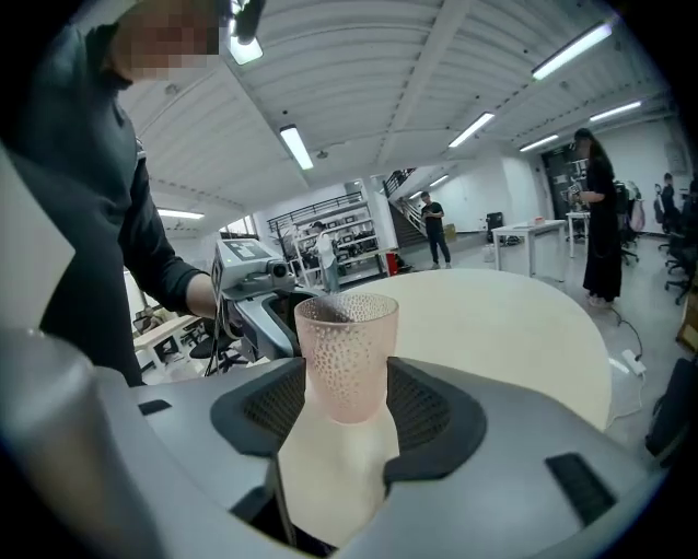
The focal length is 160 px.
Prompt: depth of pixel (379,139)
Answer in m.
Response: 2.682 m

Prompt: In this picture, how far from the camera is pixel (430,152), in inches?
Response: 134.7 in

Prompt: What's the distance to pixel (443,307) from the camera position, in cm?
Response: 49.0 cm

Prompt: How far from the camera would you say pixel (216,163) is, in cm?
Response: 184.2 cm

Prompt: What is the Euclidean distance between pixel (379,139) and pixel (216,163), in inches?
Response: 118.6 in

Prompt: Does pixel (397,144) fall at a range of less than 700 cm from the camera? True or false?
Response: true

